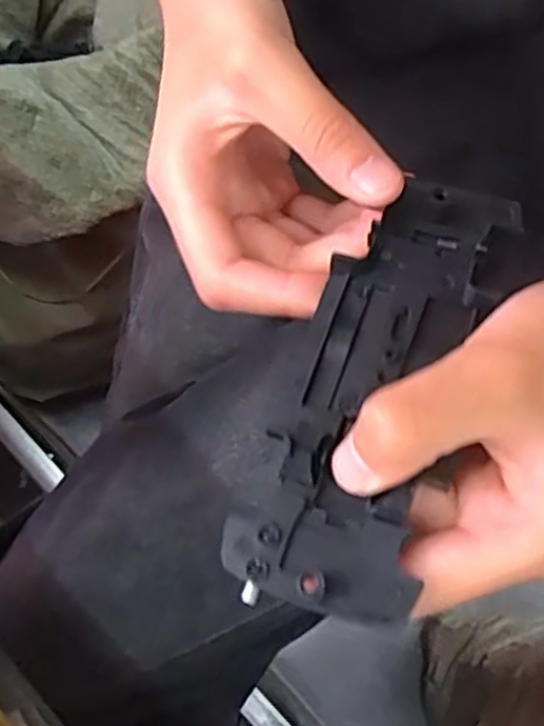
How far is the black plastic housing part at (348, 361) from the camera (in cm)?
19.5
